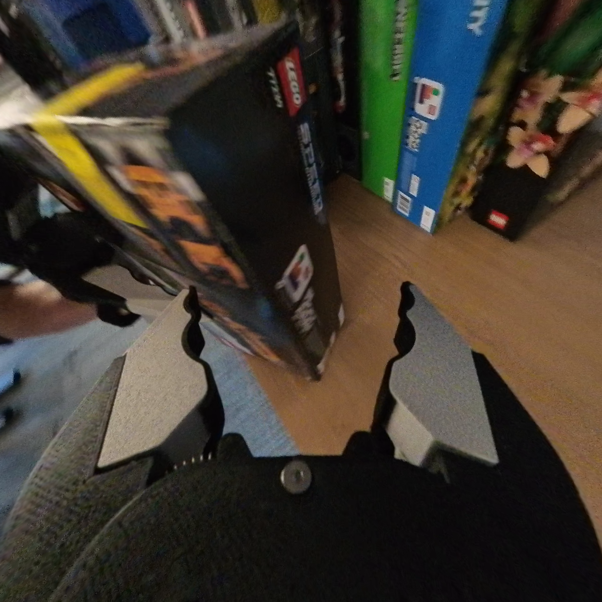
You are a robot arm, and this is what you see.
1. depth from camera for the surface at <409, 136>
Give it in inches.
11.2 in
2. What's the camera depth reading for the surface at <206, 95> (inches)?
2.9 in
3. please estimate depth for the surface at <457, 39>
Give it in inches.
7.7 in
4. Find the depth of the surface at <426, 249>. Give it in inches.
13.4 in
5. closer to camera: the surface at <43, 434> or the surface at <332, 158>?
the surface at <332, 158>
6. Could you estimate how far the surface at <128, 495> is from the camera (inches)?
2.0 in
